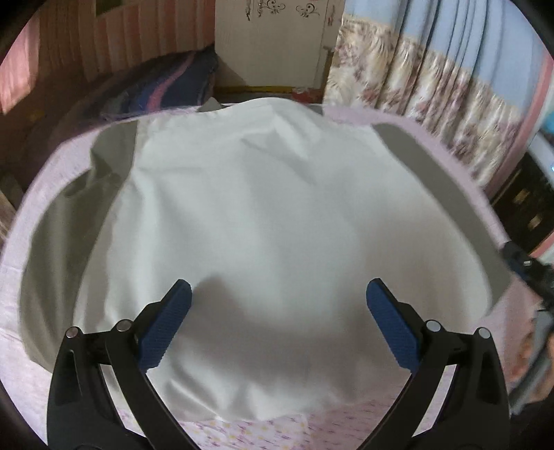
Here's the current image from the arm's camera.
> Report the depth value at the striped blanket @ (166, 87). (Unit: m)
I'd say 0.966 m.
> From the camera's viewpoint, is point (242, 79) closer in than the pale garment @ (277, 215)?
No
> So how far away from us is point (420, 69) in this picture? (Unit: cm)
36.0 cm.
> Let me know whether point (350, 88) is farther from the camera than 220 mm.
Yes
